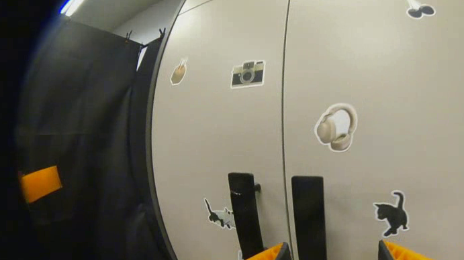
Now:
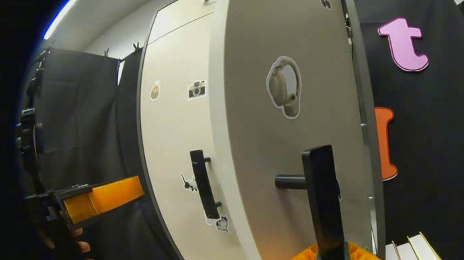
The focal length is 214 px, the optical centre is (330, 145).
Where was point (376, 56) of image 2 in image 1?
hidden
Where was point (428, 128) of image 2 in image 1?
out of view
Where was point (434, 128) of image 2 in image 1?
out of view
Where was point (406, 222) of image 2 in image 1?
hidden
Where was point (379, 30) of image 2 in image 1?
hidden
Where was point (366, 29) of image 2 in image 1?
hidden
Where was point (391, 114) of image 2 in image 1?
hidden
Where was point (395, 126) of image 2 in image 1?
hidden
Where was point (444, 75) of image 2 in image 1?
out of view
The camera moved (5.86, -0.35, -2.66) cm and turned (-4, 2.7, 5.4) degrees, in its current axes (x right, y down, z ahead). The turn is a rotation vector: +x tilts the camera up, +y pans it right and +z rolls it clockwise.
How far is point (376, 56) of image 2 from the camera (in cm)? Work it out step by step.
In image 1: hidden, so can't triangulate
Estimated depth ~ 29.7 cm
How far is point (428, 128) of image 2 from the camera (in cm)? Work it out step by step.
In image 1: out of view, so can't triangulate
Estimated depth ~ 30.2 cm
